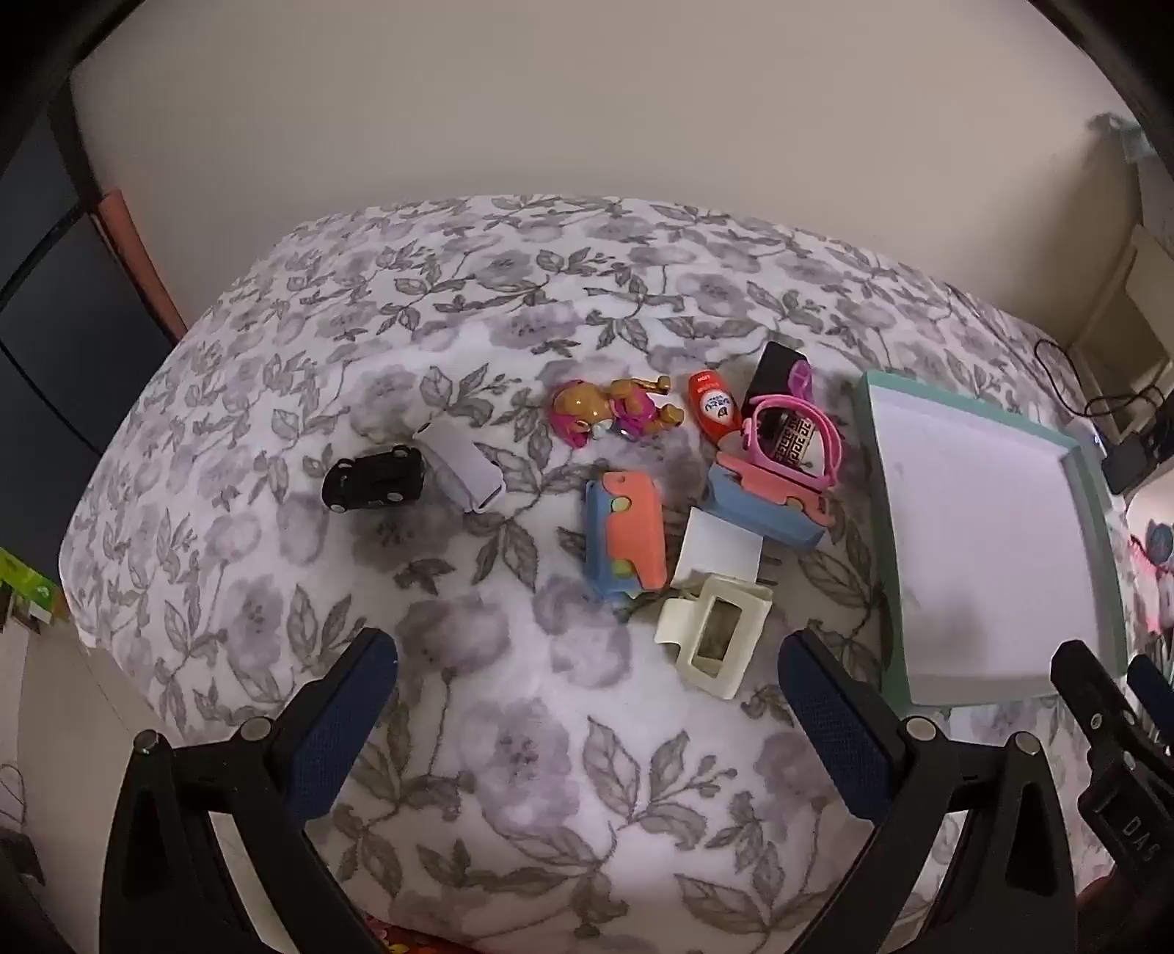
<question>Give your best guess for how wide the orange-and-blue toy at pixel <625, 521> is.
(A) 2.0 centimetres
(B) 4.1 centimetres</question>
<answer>B</answer>
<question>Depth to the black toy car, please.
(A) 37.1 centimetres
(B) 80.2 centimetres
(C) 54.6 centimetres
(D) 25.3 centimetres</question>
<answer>D</answer>
